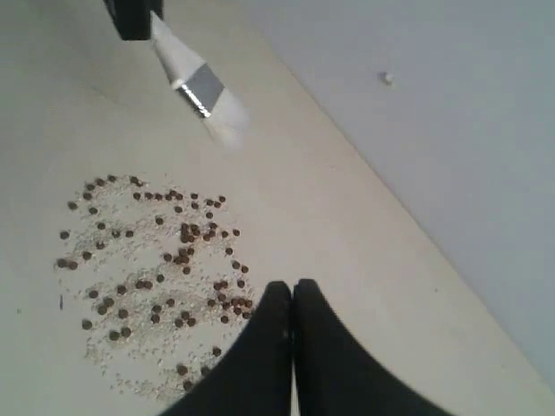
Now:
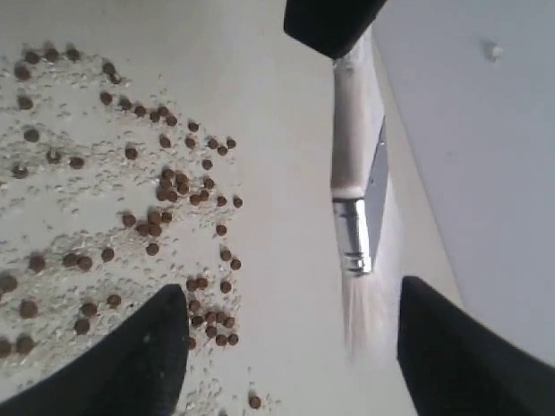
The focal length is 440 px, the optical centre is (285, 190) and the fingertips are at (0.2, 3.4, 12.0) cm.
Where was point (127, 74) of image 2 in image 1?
[145, 179]
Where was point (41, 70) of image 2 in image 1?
[97, 192]
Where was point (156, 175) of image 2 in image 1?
[178, 229]
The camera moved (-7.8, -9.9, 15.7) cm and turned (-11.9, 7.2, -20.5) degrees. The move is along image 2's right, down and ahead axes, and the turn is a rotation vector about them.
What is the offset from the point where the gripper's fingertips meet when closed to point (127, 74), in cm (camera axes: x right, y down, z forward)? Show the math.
Same point in image 1: (145, 179)
Lens distortion: small
Without the rotation = (145, 179) rotated by (11.9, -7.2, 20.5) degrees = (106, 21)
Shift in y = 21 - 74 = -53 px
Pixels from centre = 21 - 190 = -169 px
Depth = (focal length × move down - pixels from centre × move ahead) / shift = (440 × (-9.9) - (-169) × 15.7) / (-53) = (-4356 - (-2653.3)) / (-53) = -1702.7 / (-53) = 32.1 cm
Right of the camera = (x - centre x) × depth / focal length = (127 - 285) × 32.1 / 440 = -11.5 cm
Down from the camera = (y - centre y) × depth / focal length = (74 - 190) × 32.1 / 440 = -8.5 cm
From the fingertips = (right, down, depth) - fingertips = (-11.5, -8.5, 32.1) - (0.2, 3.4, 12.0) = (-11.7, -11.9, 20.1) cm
Would the fingertips close on that exact spot? no
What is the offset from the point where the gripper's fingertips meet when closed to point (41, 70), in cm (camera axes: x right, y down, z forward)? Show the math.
Same point in image 1: (97, 192)
Lens distortion: small
Without the rotation = (97, 192) rotated by (11.9, -7.2, 20.5) degrees = (50, 14)
Shift in y = 14 - 70 = -56 px
Pixels from centre = 14 - 190 = -176 px
Depth = (focal length × move down - pixels from centre × move ahead) / shift = (440 × (-9.9) - (-176) × 15.7) / (-56) = (-4356 - (-2763.2)) / (-56) = -1592.8 / (-56) = 28.4 cm
Right of the camera ≈ -15.5 cm
Down from the camera ≈ -7.7 cm
From the fingertips = (right, down, depth) - fingertips = (-15.5, -7.7, 28.4) - (0.2, 3.4, 12.0) = (-15.7, -11.1, 16.4) cm
Would the fingertips close on that exact spot? no
